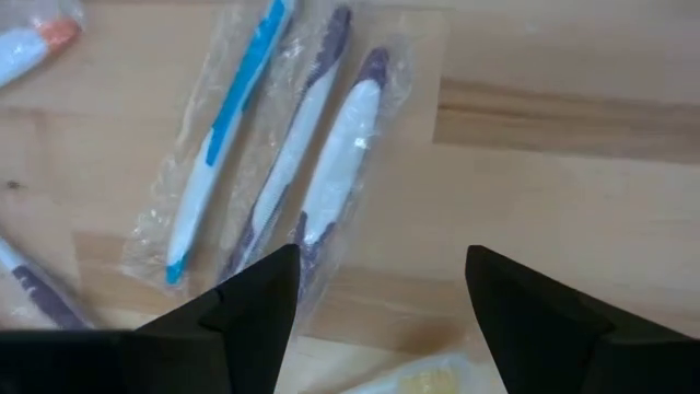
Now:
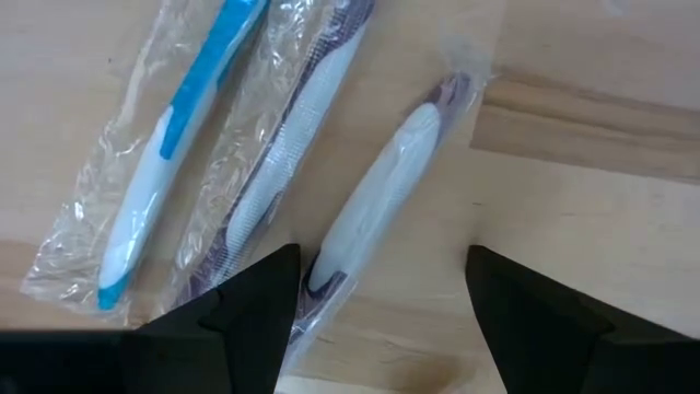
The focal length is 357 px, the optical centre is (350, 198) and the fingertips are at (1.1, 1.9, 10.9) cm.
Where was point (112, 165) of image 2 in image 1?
[174, 174]
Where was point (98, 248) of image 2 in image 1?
[166, 236]
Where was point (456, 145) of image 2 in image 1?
[420, 141]
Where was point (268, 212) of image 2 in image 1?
[280, 201]
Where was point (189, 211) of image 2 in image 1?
[227, 207]
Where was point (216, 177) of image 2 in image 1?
[244, 180]
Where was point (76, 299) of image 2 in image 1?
[152, 276]
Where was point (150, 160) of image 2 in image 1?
[199, 167]
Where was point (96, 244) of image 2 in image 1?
[165, 233]
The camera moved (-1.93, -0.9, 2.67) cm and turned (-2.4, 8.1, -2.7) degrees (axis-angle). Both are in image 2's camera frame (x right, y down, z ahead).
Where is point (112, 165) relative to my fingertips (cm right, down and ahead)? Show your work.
Same point in image 1: (174, 174)
Lens distortion: small
With the camera's turn undone = (174, 174) rotated by (2.4, -8.1, 2.7) degrees = (107, 146)
Shift in y = 146 - 165 = -19 px
Pixels from centre = 146 - 198 = -52 px
Depth = (focal length * move down - pixels from centre * move ahead) / shift = (357 * (-0.9) - (-52) * 2.67) / (-19) = (-321.3 - (-138.84)) / (-19) = -182.46 / (-19) = 9.6 cm
Right of the camera = (x - centre x) * depth / focal length = (112 - 350) * 9.6 / 357 = -6.4 cm
Down from the camera = (y - centre y) * depth / focal length = (165 - 198) * 9.6 / 357 = -0.9 cm
From the fingertips = (right, down, depth) - fingertips = (-6.4, -0.9, 9.6) - (1.1, 1.9, 10.9) = (-7.5, -2.8, -1.3) cm
Between the fingers? no
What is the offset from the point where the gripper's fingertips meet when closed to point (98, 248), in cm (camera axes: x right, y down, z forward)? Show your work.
Same point in image 1: (166, 236)
Lens distortion: small
With the camera's turn undone = (166, 236) rotated by (2.4, -8.1, 2.7) degrees = (96, 213)
Shift in y = 213 - 248 = -35 px
Pixels from centre = 213 - 198 = 15 px
Depth = (focal length * move down - pixels from centre * move ahead) / shift = (357 * (-0.9) - 15 * 2.67) / (-35) = (-321.3 - 40.05) / (-35) = -361.35 / (-35) = 10.3 cm
Right of the camera = (x - centre x) * depth / focal length = (98 - 350) * 10.3 / 357 = -7.3 cm
Down from the camera = (y - centre y) * depth / focal length = (248 - 198) * 10.3 / 357 = 1.4 cm
From the fingertips = (right, down, depth) - fingertips = (-7.3, 1.4, 10.3) - (1.1, 1.9, 10.9) = (-8.4, -0.5, -0.6) cm
Between the fingers? no
